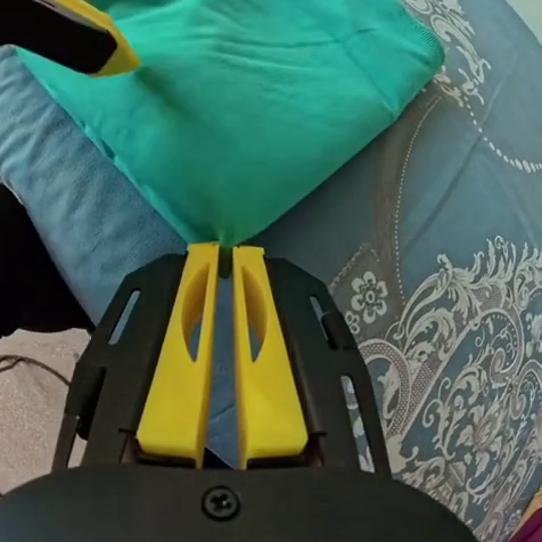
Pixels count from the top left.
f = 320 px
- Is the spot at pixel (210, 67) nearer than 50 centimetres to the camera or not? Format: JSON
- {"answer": true}
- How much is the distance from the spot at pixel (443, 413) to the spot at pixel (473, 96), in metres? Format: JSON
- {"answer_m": 0.456}
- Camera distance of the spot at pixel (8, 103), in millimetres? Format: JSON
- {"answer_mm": 219}
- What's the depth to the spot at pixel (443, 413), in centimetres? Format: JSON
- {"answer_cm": 31.1}
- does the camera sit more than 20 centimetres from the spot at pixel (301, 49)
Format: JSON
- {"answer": true}
